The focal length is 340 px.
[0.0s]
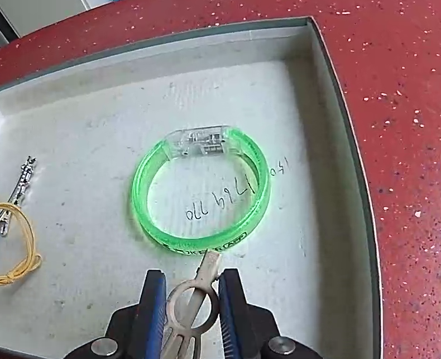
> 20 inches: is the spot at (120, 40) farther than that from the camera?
no
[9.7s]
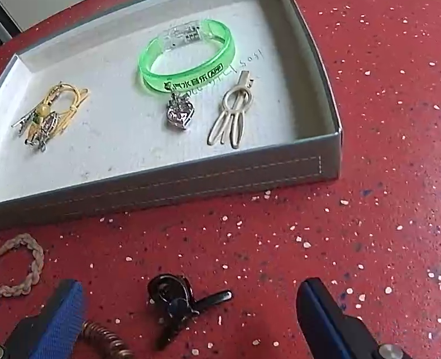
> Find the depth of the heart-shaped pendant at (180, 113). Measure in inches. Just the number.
8.6
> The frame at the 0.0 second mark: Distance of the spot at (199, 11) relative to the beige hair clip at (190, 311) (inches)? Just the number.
11.0
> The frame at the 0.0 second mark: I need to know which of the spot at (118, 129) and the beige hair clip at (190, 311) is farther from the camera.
spot at (118, 129)
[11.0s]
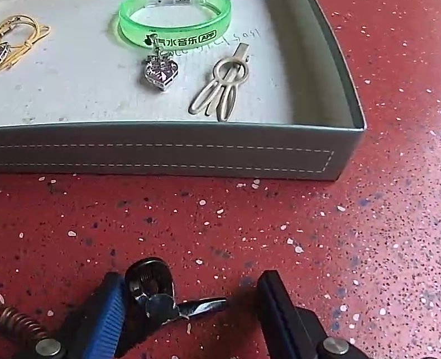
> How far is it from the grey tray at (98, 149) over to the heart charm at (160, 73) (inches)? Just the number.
2.5
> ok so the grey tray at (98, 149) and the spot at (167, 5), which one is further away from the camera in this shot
spot at (167, 5)
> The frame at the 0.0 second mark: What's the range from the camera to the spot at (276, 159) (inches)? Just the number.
7.6
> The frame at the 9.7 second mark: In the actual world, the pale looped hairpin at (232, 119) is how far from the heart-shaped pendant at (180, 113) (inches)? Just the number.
1.4
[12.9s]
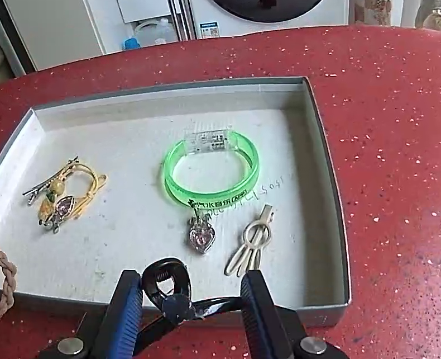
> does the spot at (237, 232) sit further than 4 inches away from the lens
yes
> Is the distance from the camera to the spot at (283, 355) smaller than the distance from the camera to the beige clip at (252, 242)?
yes
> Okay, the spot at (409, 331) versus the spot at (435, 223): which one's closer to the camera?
spot at (409, 331)
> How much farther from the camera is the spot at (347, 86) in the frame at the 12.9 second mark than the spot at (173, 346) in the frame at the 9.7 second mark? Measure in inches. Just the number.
7.6
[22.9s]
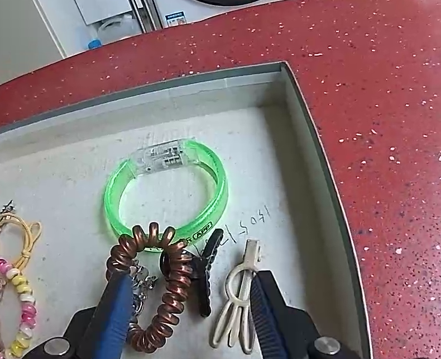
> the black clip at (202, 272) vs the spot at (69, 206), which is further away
spot at (69, 206)
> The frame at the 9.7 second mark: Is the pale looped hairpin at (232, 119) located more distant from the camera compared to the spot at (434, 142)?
yes
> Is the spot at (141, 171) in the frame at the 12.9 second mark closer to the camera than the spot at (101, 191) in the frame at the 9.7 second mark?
no
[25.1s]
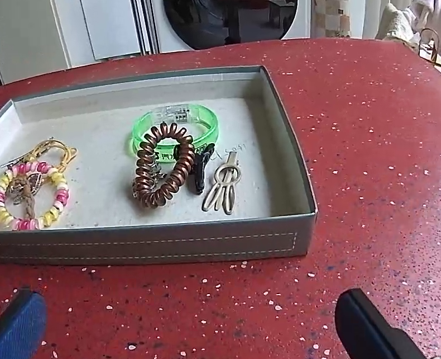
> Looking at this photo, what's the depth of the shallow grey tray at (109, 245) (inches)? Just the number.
7.4
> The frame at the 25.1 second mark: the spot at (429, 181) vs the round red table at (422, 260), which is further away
spot at (429, 181)
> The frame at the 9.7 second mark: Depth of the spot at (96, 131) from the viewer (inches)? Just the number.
9.6
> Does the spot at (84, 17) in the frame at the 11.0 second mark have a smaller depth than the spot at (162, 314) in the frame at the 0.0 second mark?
no
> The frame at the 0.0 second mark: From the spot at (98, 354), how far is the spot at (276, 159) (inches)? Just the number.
5.8
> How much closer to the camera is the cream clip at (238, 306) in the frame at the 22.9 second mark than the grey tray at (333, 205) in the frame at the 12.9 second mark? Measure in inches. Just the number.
2.3
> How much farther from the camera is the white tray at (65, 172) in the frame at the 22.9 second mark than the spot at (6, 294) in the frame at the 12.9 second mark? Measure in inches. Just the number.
3.4
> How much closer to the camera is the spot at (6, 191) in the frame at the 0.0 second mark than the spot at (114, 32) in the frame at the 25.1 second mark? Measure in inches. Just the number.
38.6
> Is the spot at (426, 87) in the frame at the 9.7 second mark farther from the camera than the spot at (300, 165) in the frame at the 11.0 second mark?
yes
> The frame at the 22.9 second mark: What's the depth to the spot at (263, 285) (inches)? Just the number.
4.1
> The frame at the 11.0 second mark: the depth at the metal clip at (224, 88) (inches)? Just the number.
7.0
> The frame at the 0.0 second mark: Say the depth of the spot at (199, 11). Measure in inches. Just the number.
12.0
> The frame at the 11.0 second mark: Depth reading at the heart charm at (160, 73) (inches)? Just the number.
7.0
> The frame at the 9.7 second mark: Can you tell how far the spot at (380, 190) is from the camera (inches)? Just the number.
6.5
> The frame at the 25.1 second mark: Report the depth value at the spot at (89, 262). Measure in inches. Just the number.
7.9
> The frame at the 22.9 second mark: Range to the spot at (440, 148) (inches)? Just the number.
7.9
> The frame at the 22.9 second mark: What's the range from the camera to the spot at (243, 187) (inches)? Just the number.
8.1
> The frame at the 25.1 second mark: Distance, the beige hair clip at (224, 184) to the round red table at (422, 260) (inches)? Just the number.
5.8
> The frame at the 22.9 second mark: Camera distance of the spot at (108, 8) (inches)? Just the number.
42.5
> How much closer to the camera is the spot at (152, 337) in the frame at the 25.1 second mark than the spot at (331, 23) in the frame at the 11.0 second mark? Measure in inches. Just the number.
2.8
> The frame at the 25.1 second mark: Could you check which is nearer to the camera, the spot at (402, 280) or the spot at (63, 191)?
spot at (402, 280)
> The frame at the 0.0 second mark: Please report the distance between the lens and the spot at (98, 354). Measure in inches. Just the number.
2.7
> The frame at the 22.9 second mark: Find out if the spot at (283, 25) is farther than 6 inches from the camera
yes
